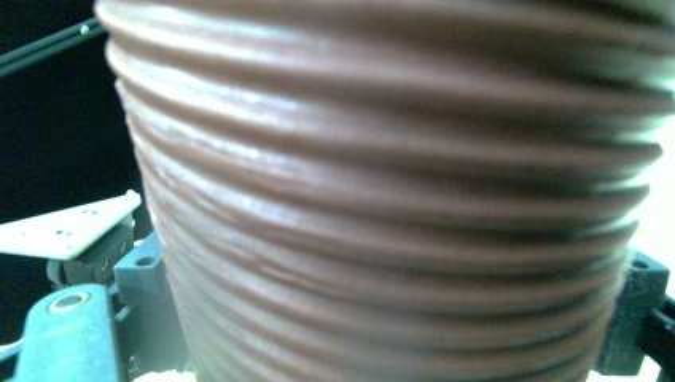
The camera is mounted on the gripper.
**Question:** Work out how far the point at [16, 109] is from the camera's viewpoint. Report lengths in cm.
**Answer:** Roughly 96.3 centimetres.

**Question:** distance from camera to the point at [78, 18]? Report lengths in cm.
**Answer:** Roughly 98.9 centimetres.

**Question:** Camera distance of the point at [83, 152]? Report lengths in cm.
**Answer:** Roughly 107.4 centimetres.

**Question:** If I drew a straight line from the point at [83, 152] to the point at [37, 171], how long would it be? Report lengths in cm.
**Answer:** Roughly 12.8 centimetres.

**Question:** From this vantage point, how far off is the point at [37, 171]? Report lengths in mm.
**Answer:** Roughly 1021 millimetres.

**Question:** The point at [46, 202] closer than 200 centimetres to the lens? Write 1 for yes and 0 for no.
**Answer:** 1

